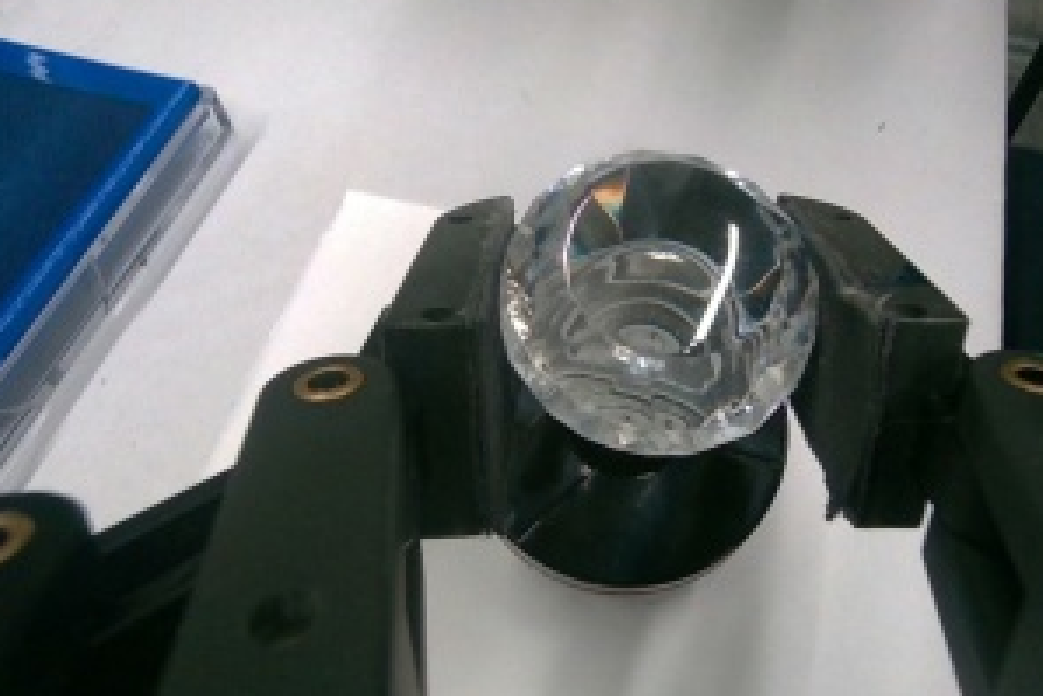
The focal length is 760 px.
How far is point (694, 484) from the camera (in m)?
0.10
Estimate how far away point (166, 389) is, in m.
0.16
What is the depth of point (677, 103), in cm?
20.2
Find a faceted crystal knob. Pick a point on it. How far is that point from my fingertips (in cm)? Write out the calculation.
Where the fingertips would meet: pixel (640, 279), depth: about 10.8 cm
Faceted crystal knob: pixel (659, 278), depth: about 7.9 cm
Forward = object depth - fingertip depth = 7.9 - 10.8 = -2.9 cm
Right of the fingertips: about 0.1 cm
Down from the fingertips: about 0.1 cm
Distance = sqrt(forward^2 + right^2 + down^2) = sqrt((-2.9)^2 + 0.1^2 + 0.1^2) = 2.9 cm
